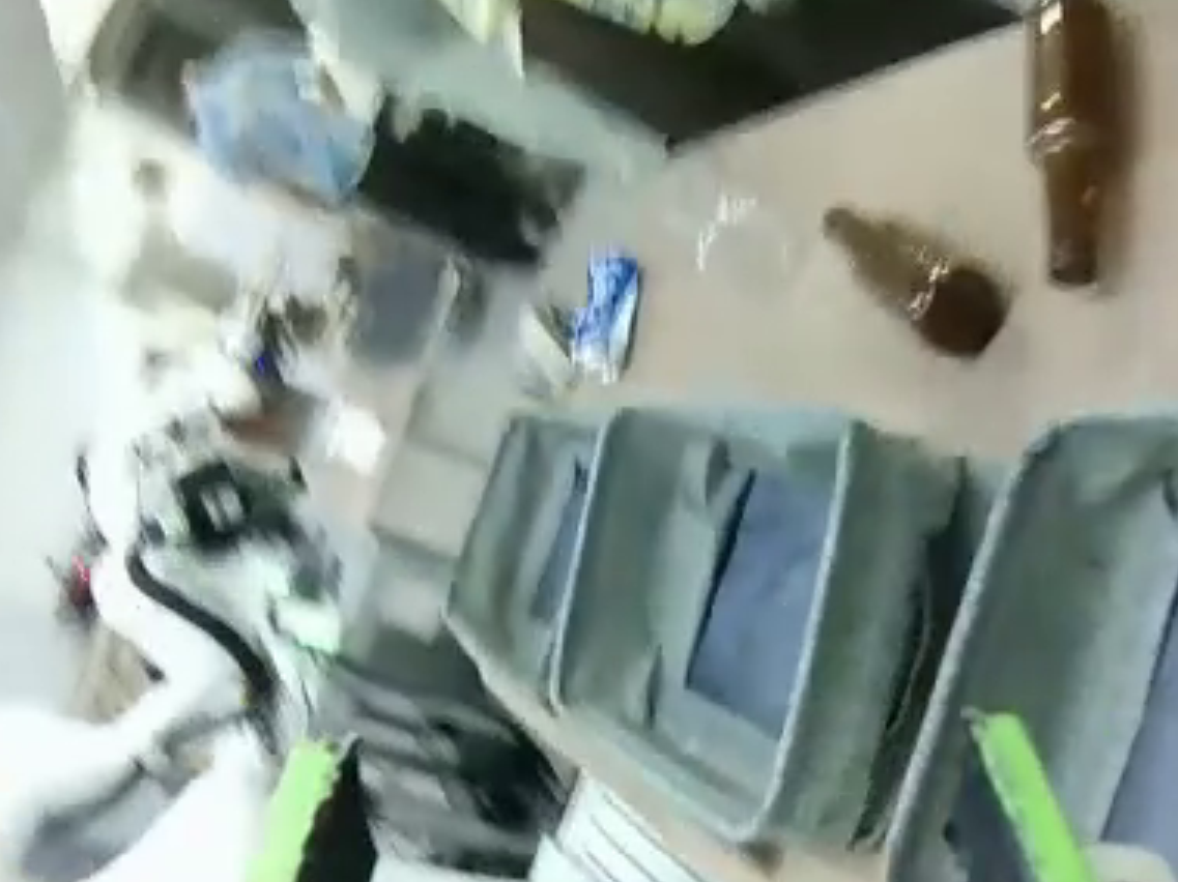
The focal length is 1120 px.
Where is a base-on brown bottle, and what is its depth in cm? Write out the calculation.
Position in the image: (909, 268)
Endpoints: (885, 302), (941, 239)
Size in pixels = sqrt((941 - 885)^2 + (302 - 239)^2) = 84 px
Actual size: about 5.0 cm
Depth = focal length * actual size / size in pixels = 1120 * 5.0 / 84 = 66.7 cm
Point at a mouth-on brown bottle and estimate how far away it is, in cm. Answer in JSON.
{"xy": [1076, 79], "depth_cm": 56.3}
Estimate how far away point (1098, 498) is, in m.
0.460
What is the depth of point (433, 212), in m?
4.353
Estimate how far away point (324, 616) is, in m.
2.271
